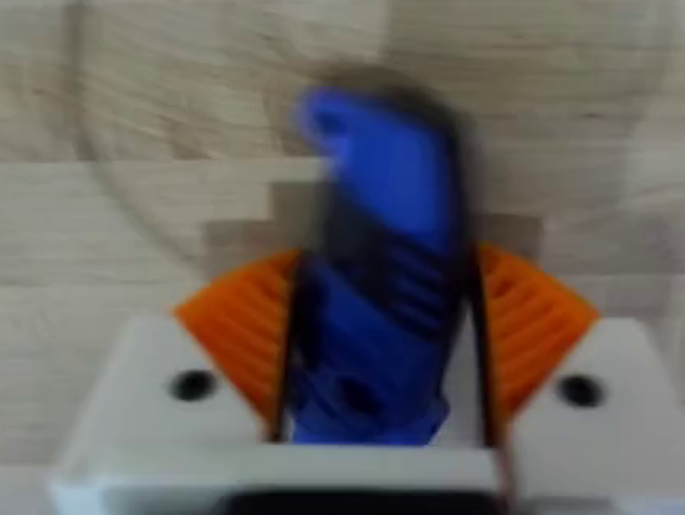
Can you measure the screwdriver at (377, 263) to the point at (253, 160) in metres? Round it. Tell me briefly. Approximately 0.05 m.
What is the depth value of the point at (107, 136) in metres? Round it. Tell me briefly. Depth: 0.19 m.
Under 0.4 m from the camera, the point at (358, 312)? yes
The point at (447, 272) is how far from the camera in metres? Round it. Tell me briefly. The camera is 0.17 m from the point at (447, 272).
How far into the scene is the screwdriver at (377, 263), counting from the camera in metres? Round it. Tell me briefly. Around 0.17 m.
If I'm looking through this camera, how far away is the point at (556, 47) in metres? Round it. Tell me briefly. Close to 0.16 m.
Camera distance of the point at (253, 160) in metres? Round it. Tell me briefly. The point at (253, 160) sits about 0.19 m away.
